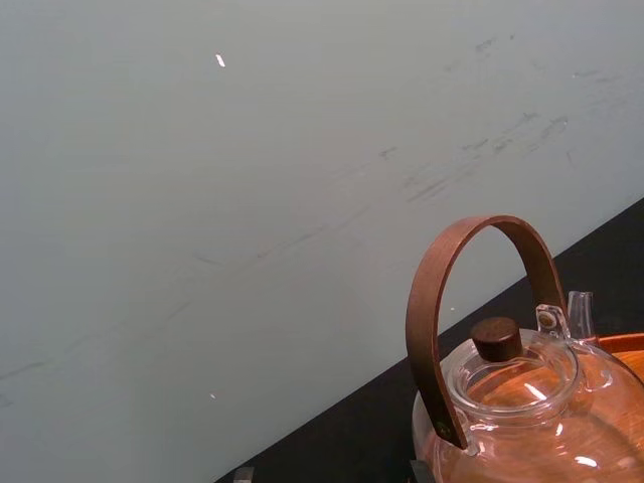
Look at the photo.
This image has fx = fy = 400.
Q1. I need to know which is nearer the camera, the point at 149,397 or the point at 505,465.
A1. The point at 505,465.

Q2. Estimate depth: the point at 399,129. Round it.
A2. About 16 inches.

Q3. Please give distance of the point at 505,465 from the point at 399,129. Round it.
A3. About 12 inches.

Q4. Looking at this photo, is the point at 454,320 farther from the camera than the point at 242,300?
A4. Yes.

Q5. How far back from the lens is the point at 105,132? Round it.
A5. About 13 inches.

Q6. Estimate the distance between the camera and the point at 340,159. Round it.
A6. About 15 inches.

